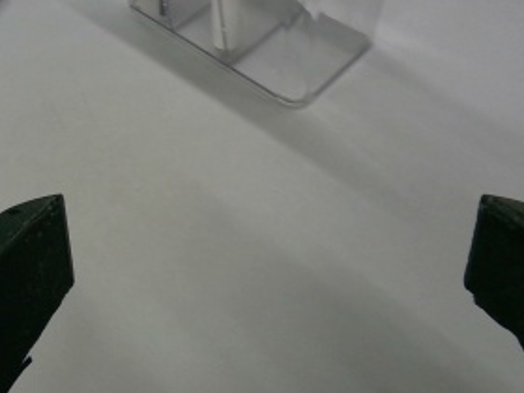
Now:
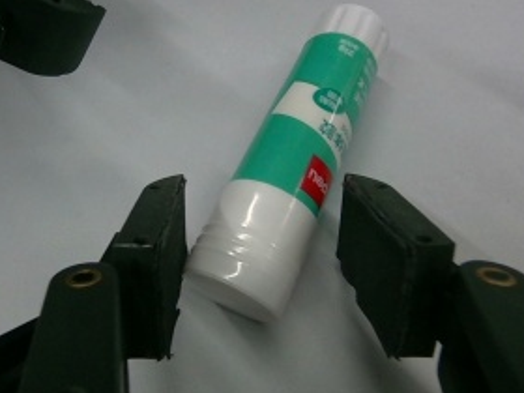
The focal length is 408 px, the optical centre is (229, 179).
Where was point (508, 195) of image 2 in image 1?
[35, 43]
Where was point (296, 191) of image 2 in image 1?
out of view
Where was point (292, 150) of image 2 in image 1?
out of view
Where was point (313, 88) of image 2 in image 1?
out of view
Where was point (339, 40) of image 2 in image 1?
out of view
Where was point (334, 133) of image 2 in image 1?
out of view
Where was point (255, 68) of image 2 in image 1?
out of view
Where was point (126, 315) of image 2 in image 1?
on the gripper
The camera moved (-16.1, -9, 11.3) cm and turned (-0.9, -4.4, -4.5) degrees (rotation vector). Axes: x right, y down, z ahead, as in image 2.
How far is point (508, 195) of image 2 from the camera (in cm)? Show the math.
Same point in image 1: (35, 43)
Lens distortion: small
Without the rotation = (35, 43) rotated by (0.9, 4.4, 4.5) degrees = (82, 27)
Parallax in x = 82 - 508 = -426 px
Pixels from centre = 82 - 229 = -147 px
Depth = (focal length * move right - pixels from centre * move ahead) / parallax = (408 * (-16.1) - (-147) * 11.3) / (-426) = (-6568.8 - (-1661.1)) / (-426) = -4907.7 / (-426) = 11.5 cm
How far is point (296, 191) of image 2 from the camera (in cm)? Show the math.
Same point in image 1: out of view, so can't triangulate
Estimated depth ~ 9.7 cm
